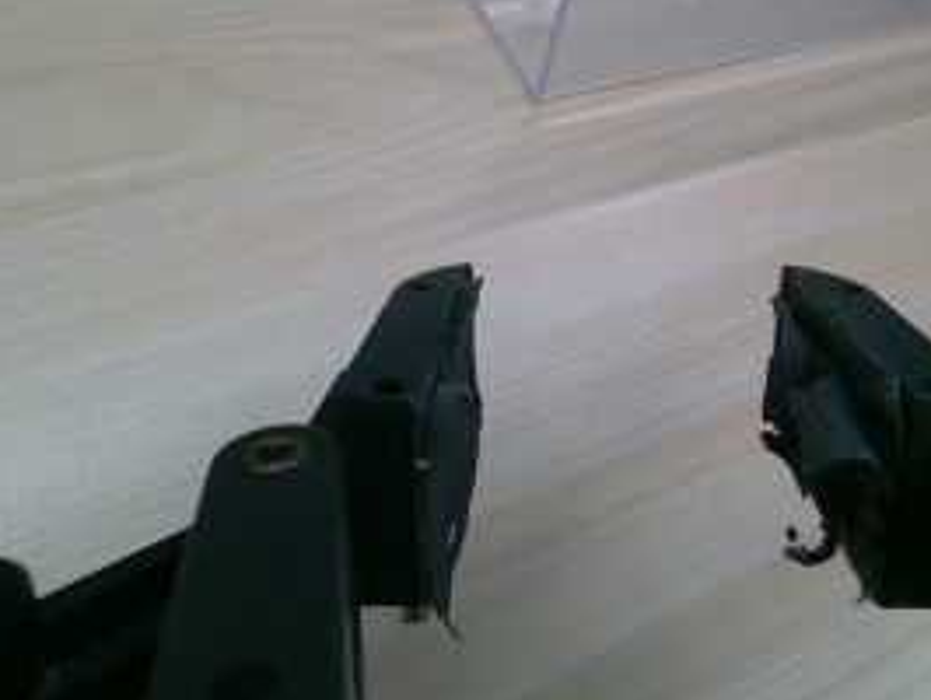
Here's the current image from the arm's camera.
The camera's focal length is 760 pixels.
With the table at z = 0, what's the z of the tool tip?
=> Roughly 4.1 cm
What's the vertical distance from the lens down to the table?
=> Roughly 13.6 cm
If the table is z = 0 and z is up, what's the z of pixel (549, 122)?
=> Roughly 0.0 cm
